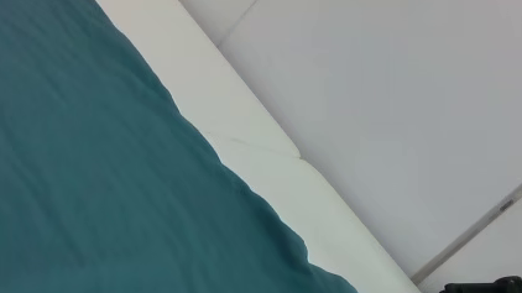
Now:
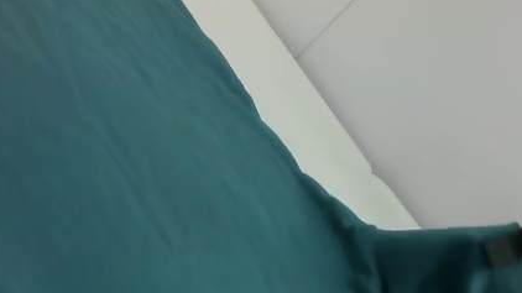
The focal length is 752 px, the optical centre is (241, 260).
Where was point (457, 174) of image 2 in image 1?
[384, 155]
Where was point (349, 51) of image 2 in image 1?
[270, 36]
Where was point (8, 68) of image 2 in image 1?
out of view
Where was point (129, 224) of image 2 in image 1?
[32, 239]
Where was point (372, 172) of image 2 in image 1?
[302, 157]
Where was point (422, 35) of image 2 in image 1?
[341, 17]
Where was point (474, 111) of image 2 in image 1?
[396, 92]
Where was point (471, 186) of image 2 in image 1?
[399, 166]
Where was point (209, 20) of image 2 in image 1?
[123, 13]
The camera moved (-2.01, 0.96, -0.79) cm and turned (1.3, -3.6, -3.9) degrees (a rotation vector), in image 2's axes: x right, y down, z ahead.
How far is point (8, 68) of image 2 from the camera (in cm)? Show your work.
In image 1: out of view, so can't triangulate
Depth by eye ≈ 38.8 cm
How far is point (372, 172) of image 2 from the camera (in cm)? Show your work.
In image 1: (302, 157)
Lens distortion: small
With the camera's turn undone = (302, 157) rotated by (-1.3, 3.6, 3.9) degrees = (356, 180)
Shift in x = 356 - 372 = -16 px
Pixels from centre = 356 - 241 = 115 px
Depth = (focal length · move right - pixels from centre · move ahead) / shift = (752 · (-2.01) - 115 · (-0.79)) / (-16) = (-1511.52 - (-90.85)) / (-16) = -1420.67 / (-16) = 88.8 cm
